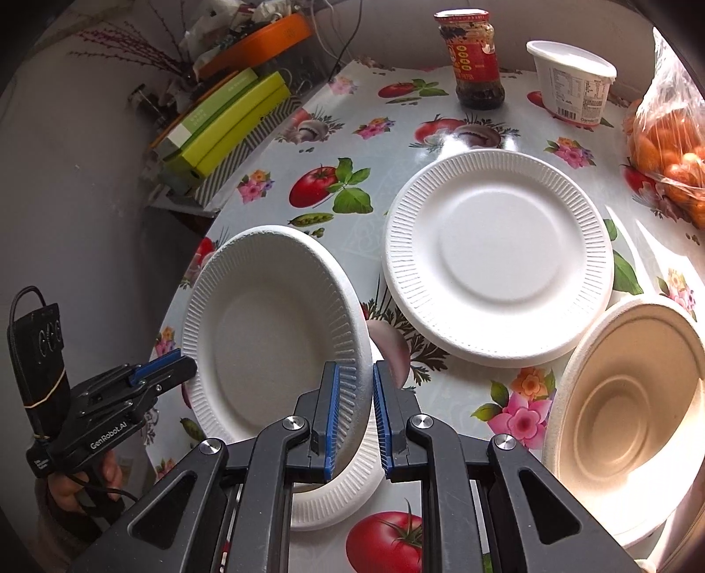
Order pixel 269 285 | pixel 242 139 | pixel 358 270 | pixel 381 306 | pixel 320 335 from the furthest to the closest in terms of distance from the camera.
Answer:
pixel 242 139 > pixel 358 270 > pixel 381 306 > pixel 269 285 > pixel 320 335

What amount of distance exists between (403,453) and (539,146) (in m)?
0.296

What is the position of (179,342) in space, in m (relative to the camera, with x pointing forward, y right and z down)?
(0.290, -0.218, 0.055)

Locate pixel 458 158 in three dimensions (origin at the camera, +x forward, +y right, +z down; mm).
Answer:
(194, 90, -120)

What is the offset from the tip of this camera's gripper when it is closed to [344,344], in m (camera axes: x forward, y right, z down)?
(0.001, -0.005, -0.014)

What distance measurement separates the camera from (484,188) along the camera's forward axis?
0.618 ft

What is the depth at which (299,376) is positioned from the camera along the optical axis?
148 mm

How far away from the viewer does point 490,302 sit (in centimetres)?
16.4

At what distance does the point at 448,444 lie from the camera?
2.66 inches

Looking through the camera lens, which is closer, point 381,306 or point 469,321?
point 469,321

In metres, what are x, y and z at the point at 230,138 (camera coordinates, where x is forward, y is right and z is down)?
(0.408, -0.229, -0.304)

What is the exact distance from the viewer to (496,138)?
0.220 meters

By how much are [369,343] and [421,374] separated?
60mm

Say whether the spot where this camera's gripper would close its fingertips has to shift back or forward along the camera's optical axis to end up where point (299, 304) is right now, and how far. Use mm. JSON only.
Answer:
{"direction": "forward", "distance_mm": 29}

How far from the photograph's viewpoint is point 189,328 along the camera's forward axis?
192mm

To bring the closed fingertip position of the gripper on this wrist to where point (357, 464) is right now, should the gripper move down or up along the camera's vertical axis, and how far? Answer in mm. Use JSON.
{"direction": "down", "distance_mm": 66}

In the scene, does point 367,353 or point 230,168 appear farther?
point 230,168

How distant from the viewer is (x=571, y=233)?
14.7 centimetres

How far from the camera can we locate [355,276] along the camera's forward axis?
21.8 cm

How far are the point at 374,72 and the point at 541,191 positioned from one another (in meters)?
0.435

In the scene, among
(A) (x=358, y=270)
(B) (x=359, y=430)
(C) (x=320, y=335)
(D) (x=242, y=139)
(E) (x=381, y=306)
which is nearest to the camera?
(B) (x=359, y=430)

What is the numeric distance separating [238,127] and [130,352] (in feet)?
3.319

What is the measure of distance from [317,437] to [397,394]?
0.035 metres

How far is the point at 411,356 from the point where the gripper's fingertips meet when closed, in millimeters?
57

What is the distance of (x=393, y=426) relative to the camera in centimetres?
7.8

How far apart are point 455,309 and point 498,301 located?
0.031m

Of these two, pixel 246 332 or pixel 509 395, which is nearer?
pixel 509 395
